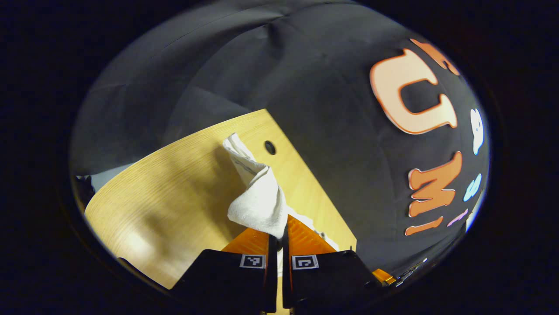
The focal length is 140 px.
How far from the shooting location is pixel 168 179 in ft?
0.653

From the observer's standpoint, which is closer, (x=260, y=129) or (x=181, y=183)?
(x=181, y=183)

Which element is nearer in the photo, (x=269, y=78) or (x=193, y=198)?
(x=193, y=198)

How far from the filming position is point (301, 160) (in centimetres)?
61.0

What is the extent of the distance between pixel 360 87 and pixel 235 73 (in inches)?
16.21

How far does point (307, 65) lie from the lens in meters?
0.338

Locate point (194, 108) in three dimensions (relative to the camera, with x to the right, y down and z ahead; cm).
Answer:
(-33.1, -23.4, 43.6)

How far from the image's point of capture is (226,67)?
33.5cm

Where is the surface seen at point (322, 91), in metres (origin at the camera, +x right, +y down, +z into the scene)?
(0.143, -0.258, 0.391)

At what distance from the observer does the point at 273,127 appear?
0.554m

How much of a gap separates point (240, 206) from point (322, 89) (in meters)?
0.446

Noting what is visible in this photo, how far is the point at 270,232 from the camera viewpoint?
0.328 ft

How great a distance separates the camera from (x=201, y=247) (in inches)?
7.21

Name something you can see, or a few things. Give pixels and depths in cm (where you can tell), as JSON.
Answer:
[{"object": "trousers", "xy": [257, 197]}, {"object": "counter", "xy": [174, 183], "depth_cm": 20.7}]

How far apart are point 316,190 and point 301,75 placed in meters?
0.530

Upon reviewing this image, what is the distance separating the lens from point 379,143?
386mm

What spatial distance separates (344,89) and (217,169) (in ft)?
1.463
